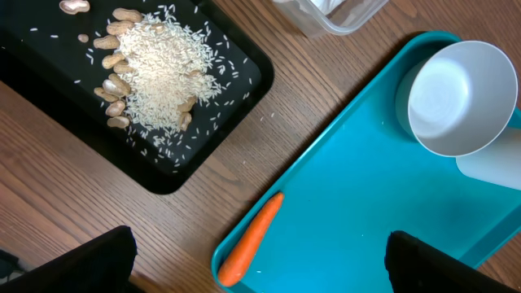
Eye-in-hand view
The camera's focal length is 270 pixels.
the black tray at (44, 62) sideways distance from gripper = left by 229 mm
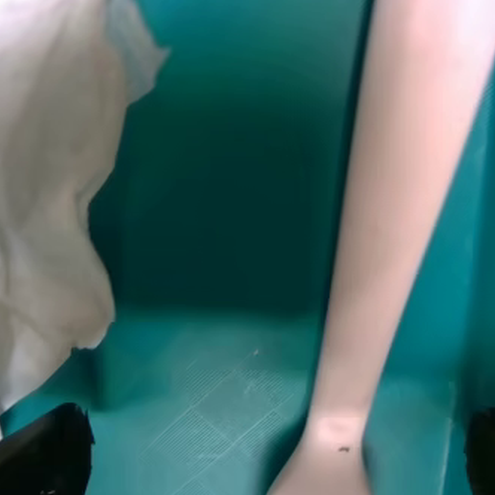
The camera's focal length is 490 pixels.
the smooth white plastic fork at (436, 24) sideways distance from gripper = right by 26 mm
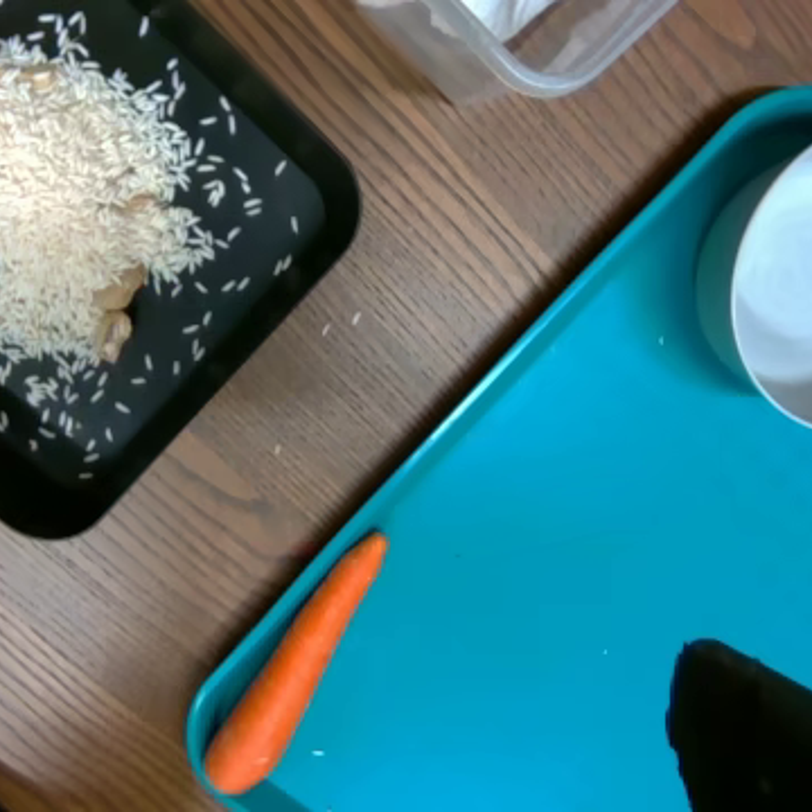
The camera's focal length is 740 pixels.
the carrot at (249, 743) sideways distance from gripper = left by 33 mm
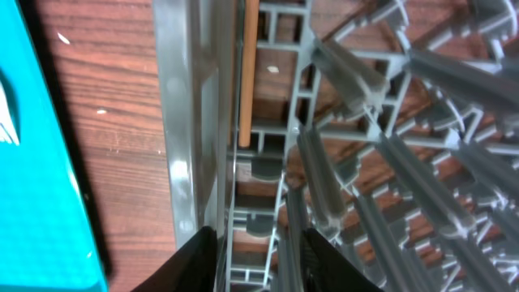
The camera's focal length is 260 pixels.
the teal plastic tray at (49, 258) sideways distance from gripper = left by 210 mm
